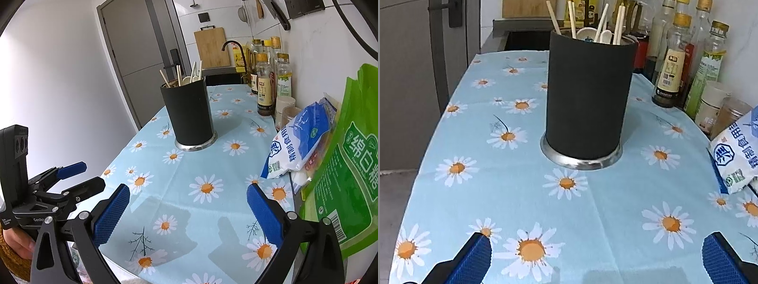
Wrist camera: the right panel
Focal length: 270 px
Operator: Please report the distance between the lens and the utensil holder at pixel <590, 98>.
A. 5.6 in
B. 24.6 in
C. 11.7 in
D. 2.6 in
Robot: C.
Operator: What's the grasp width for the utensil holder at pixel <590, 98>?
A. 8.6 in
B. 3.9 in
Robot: B.
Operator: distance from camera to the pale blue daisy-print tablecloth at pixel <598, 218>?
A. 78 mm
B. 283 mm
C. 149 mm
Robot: B.
